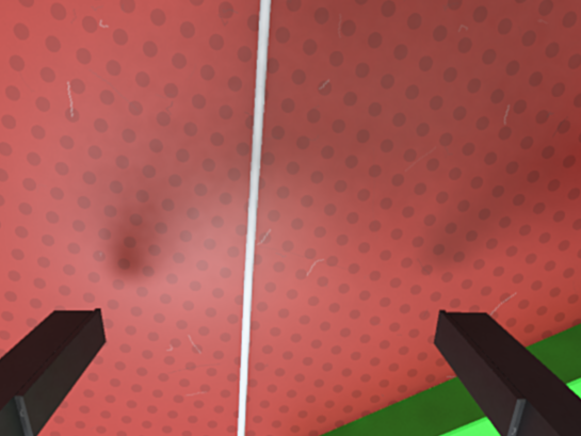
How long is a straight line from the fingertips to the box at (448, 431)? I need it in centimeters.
9.2 centimetres

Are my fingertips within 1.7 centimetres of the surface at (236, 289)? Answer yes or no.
no

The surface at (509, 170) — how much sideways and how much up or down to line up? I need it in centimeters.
right: 8.7 centimetres; up: 4.3 centimetres

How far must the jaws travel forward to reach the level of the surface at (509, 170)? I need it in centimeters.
3.5 centimetres

